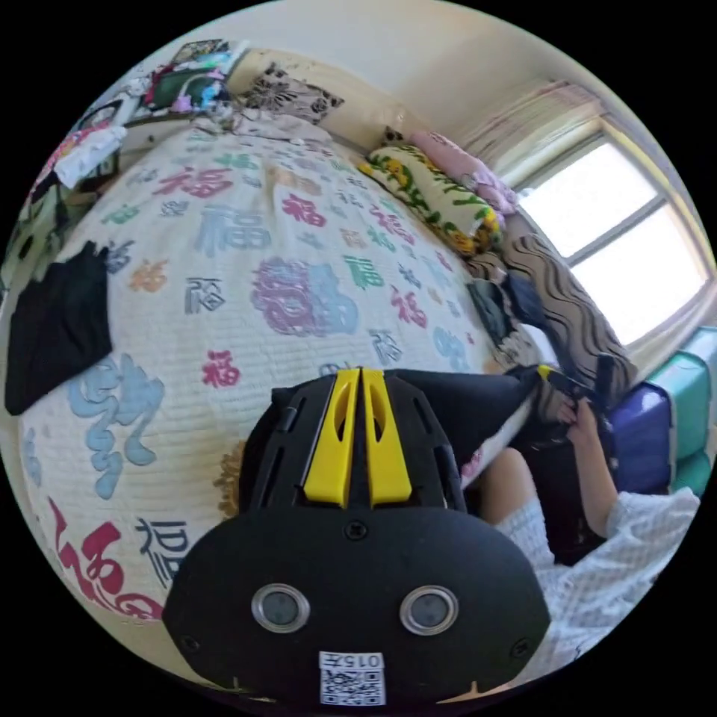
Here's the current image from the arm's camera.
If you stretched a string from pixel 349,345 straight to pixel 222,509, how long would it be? About 12.2 inches.
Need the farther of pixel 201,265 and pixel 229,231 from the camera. Pixel 229,231.
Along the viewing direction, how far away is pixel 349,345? About 14.5 inches.
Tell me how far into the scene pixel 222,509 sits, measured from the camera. About 6.9 inches.
